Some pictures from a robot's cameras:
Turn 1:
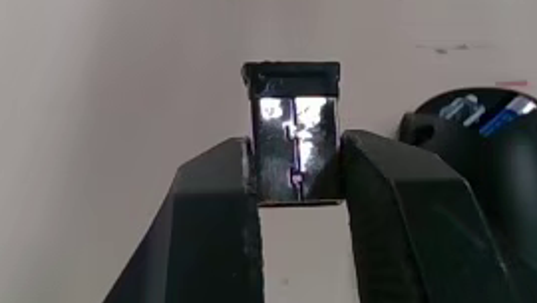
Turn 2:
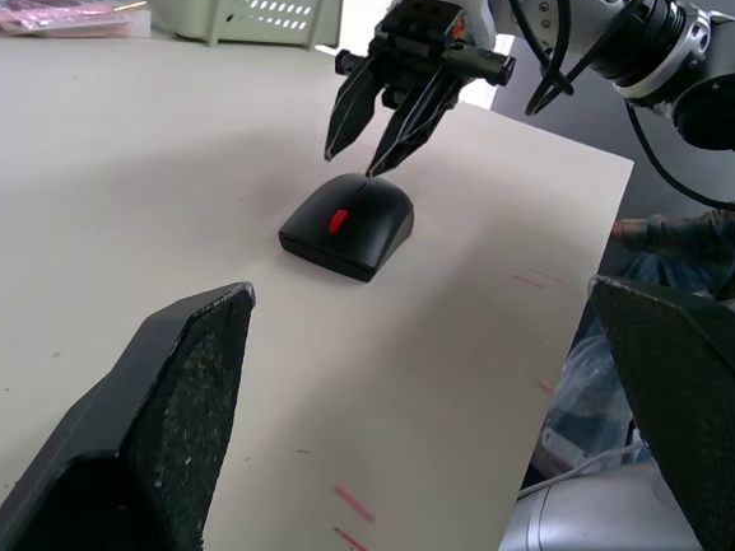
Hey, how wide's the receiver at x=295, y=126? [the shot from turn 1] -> It measures about 1.1 cm.
